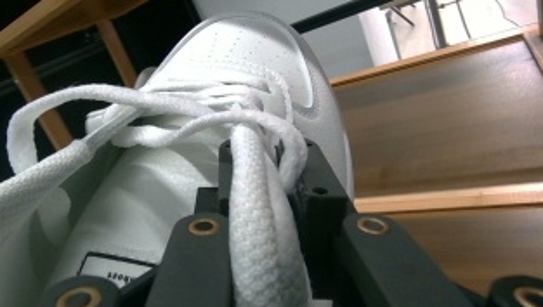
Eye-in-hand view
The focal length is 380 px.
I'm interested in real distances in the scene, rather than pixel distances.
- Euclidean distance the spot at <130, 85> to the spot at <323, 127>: 40.1 cm.
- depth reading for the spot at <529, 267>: 36.0 cm.
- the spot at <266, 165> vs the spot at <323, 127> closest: The spot at <266, 165>.
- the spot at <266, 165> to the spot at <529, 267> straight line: 36.6 cm.
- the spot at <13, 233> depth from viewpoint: 8.5 cm.
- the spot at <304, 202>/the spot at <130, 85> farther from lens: The spot at <130, 85>.
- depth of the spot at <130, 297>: 6.2 cm.
